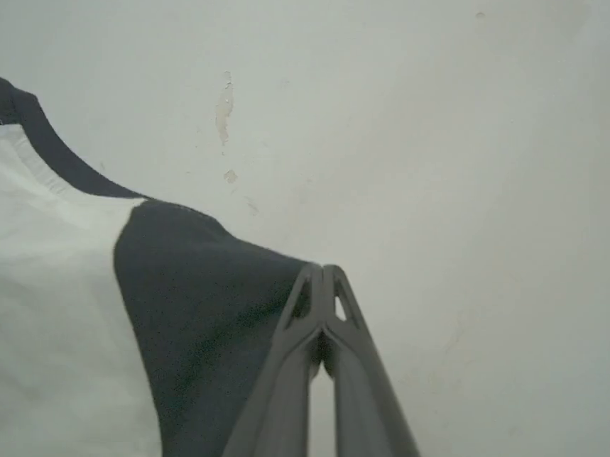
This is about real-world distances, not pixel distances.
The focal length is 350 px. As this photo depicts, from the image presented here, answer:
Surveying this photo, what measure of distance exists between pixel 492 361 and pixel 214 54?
506 mm

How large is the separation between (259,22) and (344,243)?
0.31 meters

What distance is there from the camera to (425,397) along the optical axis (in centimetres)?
41.3

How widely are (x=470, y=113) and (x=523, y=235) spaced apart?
15.0 centimetres

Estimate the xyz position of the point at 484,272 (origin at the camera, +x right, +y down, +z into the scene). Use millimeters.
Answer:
(202, 49, 385)

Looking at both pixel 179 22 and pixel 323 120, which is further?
pixel 179 22

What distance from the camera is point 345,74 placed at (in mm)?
415

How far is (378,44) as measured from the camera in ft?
1.37

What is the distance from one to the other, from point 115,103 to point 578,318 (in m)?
0.61

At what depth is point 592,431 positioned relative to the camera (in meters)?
0.38

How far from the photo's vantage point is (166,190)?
0.46 meters

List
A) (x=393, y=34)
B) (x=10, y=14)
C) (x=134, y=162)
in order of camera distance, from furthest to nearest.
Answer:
(x=10, y=14)
(x=134, y=162)
(x=393, y=34)

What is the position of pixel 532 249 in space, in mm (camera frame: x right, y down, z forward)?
(251, 23, 374)

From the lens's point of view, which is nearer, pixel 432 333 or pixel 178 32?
pixel 432 333

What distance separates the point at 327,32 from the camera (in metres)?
0.44

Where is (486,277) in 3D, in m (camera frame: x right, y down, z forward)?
(0.205, 0.056, 0.385)

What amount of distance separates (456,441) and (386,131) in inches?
15.07

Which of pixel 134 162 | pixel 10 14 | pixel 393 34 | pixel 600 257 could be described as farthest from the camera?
pixel 10 14

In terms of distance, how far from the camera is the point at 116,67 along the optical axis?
0.47 metres

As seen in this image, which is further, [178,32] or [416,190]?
[178,32]

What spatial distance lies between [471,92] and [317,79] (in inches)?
7.03

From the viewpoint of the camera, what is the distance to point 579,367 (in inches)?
14.65

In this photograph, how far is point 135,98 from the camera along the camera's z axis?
1.497 ft
